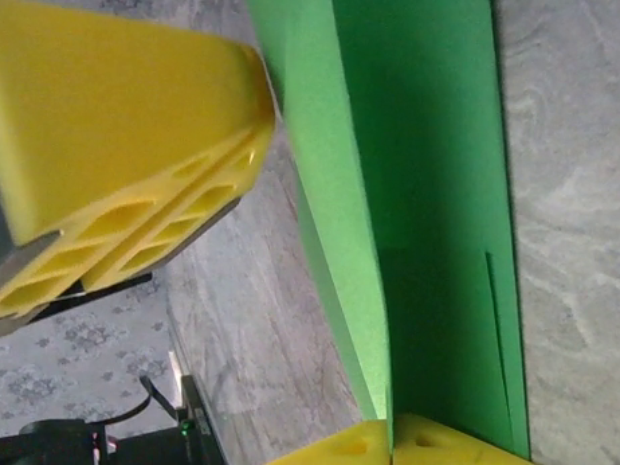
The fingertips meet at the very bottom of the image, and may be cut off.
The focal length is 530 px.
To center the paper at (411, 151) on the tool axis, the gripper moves 0.003m to the right and 0.049m up.
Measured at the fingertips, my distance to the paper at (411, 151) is 0.051m.
